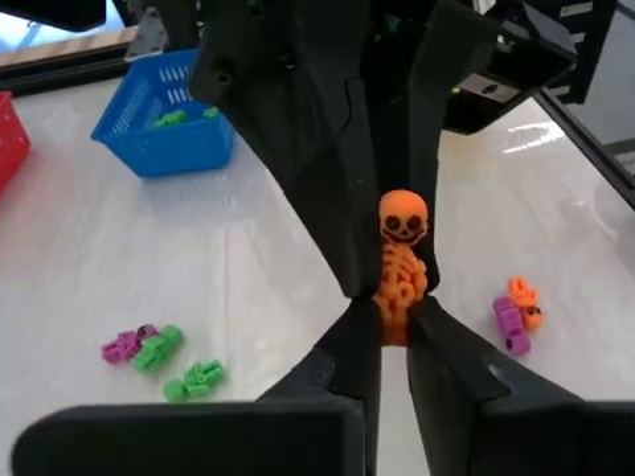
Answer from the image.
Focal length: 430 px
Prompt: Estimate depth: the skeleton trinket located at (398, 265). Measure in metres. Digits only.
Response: 0.107

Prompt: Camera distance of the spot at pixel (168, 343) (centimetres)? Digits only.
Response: 28.2

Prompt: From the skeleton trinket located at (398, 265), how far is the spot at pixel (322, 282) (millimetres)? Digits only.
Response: 204

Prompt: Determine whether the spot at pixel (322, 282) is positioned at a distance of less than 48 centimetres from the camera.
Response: Yes

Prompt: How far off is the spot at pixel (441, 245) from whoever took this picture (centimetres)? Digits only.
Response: 31.3

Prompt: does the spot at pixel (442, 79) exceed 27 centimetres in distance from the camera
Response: No

